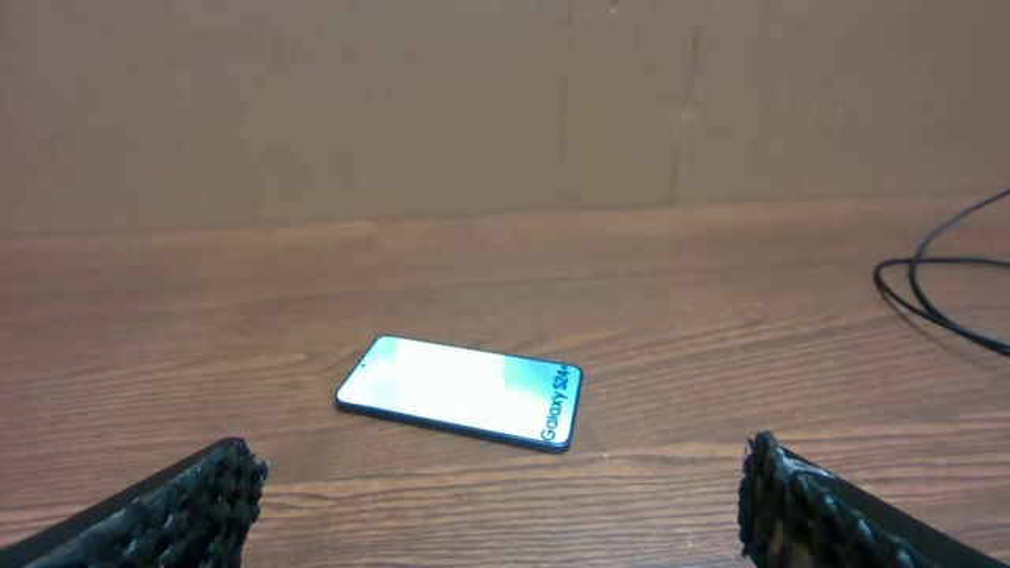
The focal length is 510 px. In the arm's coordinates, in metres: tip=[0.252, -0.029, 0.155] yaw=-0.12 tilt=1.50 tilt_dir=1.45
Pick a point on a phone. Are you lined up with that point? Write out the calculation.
Phone: pixel (496, 396)
Spot straight below the gripper: below the image
Offset right in the image ≈ -0.004 m
Offset up in the image ≈ 0.191 m
Image right, in the arm's axes = (cos(yaw), sin(yaw)) = (cos(-0.12), sin(-0.12)) = (0.993, -0.120)
Image up, in the arm's axes = (-sin(yaw), cos(yaw)) = (0.120, 0.993)
Move = offset right * image right + offset up * image up = -0.004 * (0.993, -0.120) + 0.191 * (0.120, 0.993) = (0.019, 0.190) m
Goal = tip + move = (0.252, -0.029) + (0.019, 0.190) = (0.271, 0.161) m
Length of the move = sqrt(0.019^2 + 0.190^2) = 0.191 m
Lined up (within 0.02 m)? 0.191 >= 0.02, so no
